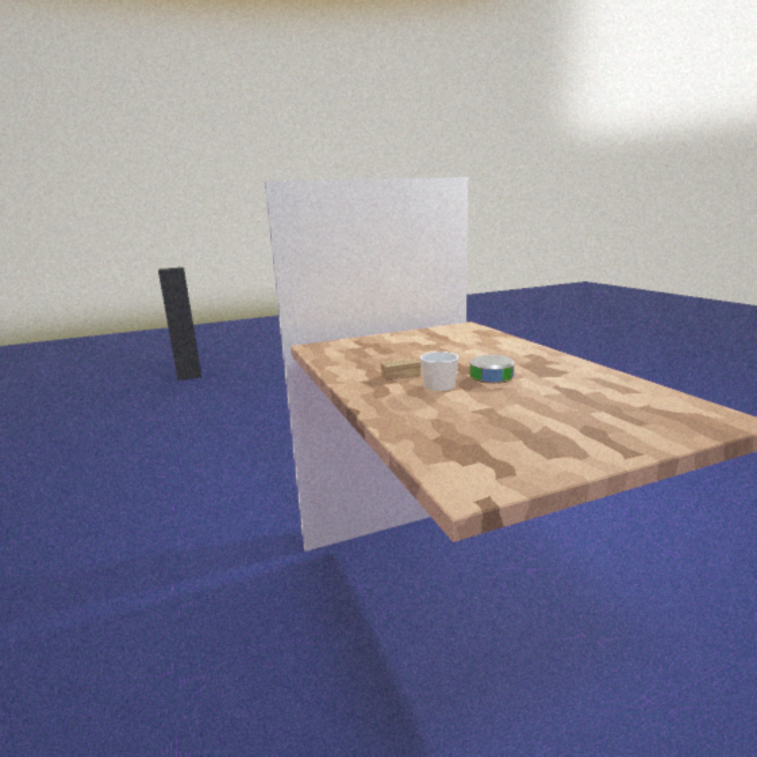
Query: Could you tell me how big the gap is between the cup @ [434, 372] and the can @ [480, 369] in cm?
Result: 3.8
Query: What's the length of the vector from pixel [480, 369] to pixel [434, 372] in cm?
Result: 9.9
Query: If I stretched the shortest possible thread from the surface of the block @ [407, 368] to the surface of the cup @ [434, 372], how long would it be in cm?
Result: 3.6
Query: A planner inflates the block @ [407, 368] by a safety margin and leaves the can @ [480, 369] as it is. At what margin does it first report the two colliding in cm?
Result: 9.7
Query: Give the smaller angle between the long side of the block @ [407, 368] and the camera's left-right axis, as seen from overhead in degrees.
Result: 15
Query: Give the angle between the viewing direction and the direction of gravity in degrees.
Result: 72
